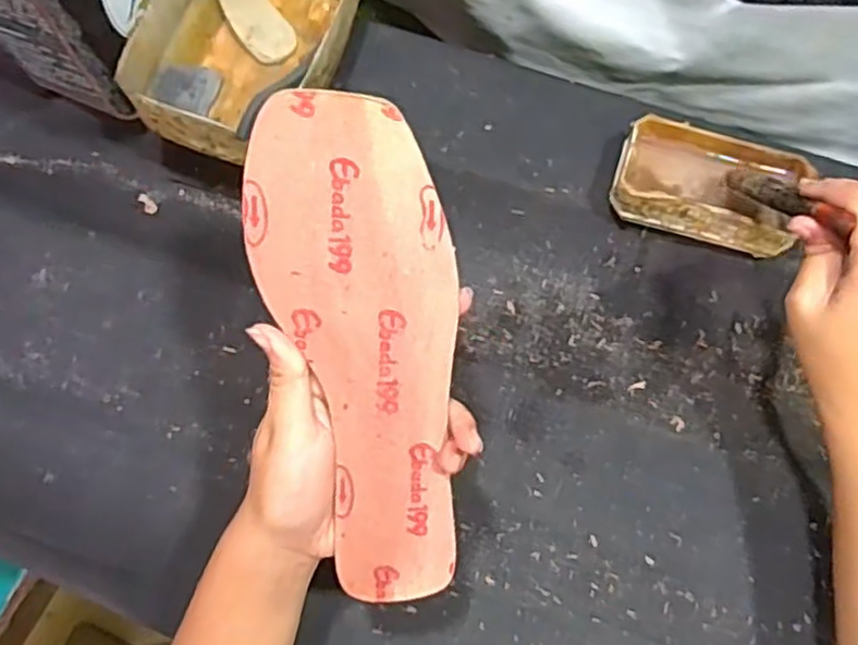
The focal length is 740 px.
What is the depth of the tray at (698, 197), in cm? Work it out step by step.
Endpoints: (610, 187), (796, 239)
True span ≈ 13.5 cm
Span in pixels = √((796 - 610)² + (239 - 187)²) = 193 px
Distance from the camera = focal length × true span / span in pixels = 740 × 13.5 / 193 = 51.8 cm
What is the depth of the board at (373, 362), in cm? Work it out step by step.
Endpoints: (294, 90), (437, 594)
True span ≈ 23.7 cm
Span in pixels = √((437 - 294)² + (594 - 90)²) = 524 px
Distance from the camera = focal length × true span / span in pixels = 740 × 23.7 / 524 = 33.5 cm
